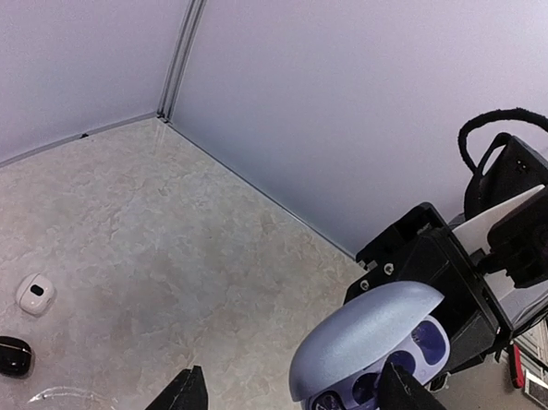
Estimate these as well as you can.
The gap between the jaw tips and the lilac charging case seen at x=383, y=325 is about 1.3 in.
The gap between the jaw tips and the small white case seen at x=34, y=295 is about 15.1 in.
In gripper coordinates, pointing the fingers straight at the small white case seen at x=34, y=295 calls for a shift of 12.3 in left and 5.1 in down.
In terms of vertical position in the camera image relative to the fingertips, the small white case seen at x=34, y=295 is further up.
